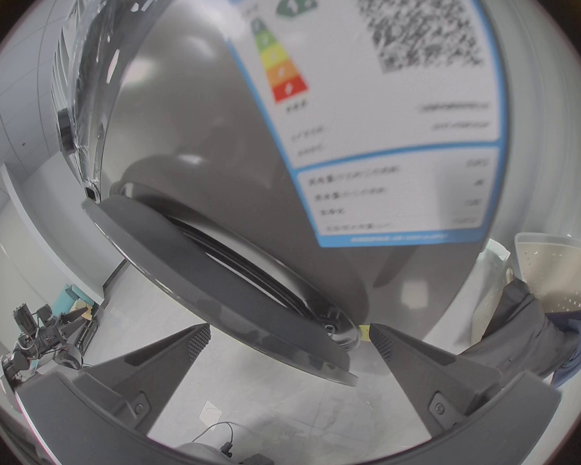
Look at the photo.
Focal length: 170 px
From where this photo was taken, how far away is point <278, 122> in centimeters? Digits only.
4.3
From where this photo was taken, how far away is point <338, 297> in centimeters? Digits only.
10.2
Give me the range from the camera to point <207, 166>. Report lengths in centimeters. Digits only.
6.4
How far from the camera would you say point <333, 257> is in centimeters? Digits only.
7.6
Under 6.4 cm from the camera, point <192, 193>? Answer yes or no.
No
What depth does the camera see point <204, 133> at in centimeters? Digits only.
5.3
